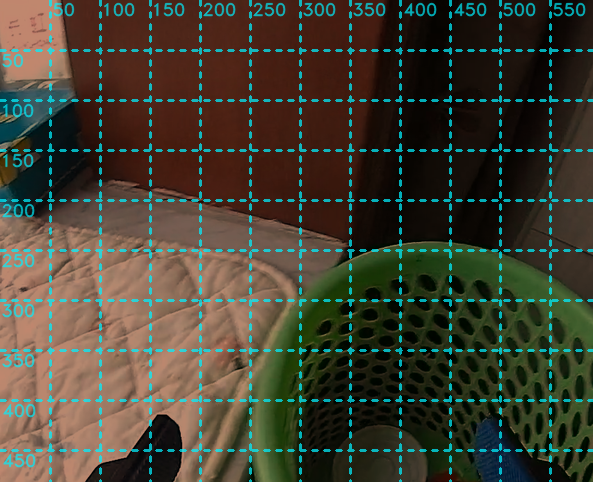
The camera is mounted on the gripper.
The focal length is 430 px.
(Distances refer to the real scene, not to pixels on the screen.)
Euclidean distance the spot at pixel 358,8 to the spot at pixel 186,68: 14.7 cm.
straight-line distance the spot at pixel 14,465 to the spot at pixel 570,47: 70.2 cm.
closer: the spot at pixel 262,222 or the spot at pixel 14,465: The spot at pixel 14,465.
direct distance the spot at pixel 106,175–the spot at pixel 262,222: 19.1 cm.
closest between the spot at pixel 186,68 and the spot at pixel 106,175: The spot at pixel 186,68.
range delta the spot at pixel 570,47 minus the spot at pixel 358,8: 18.3 cm.
